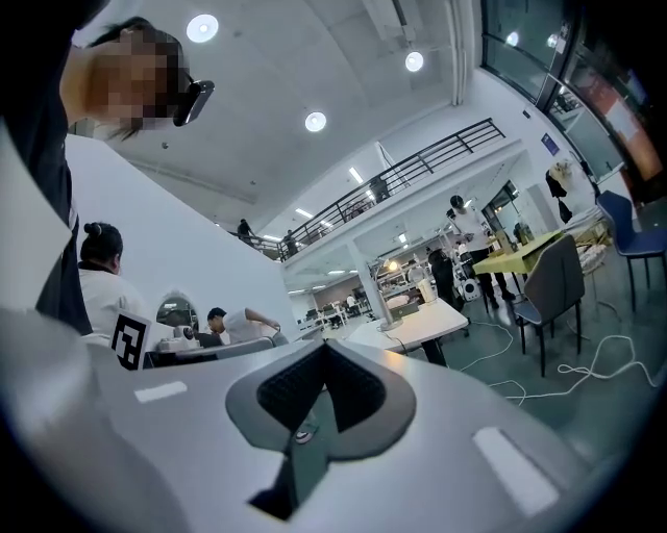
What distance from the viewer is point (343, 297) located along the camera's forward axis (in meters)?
7.797

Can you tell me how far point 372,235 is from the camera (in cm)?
414.8

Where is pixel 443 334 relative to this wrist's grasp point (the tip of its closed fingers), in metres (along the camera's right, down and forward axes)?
(0.439, 0.225, 0.385)

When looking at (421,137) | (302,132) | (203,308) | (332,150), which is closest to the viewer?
(203,308)

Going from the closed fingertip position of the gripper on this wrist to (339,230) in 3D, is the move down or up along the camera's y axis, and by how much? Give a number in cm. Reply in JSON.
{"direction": "up", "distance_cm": 84.5}

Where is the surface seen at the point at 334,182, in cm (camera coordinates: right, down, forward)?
(16.9, -302.3, 565.1)

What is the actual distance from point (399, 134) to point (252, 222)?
6160mm

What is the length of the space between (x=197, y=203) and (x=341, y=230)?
539.4 centimetres

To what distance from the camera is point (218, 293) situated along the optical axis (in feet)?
5.431

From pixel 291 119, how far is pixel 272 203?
3203mm

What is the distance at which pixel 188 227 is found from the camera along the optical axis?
5.183ft

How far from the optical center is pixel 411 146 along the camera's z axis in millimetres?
3330

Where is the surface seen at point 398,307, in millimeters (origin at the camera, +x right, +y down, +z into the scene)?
(485, 323, 1033)

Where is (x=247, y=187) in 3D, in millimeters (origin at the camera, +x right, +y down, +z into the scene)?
(-2923, -2638, 4962)

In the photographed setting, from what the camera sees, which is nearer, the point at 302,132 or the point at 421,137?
the point at 421,137

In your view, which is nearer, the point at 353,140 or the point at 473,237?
the point at 473,237

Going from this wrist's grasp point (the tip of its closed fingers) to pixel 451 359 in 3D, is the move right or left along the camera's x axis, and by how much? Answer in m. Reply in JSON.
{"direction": "right", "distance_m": 1.236}

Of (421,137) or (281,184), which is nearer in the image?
(421,137)

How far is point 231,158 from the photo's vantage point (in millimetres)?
3773

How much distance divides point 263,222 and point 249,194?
1218mm

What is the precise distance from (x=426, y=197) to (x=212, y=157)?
5.795 metres

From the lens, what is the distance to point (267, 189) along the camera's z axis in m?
5.288

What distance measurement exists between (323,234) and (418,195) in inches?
110.48

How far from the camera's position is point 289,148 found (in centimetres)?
408.3

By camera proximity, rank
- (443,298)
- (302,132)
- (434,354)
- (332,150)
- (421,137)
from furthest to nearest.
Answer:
(332,150)
(302,132)
(421,137)
(443,298)
(434,354)

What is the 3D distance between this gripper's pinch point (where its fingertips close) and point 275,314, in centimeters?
243.4

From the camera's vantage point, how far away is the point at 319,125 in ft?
9.722
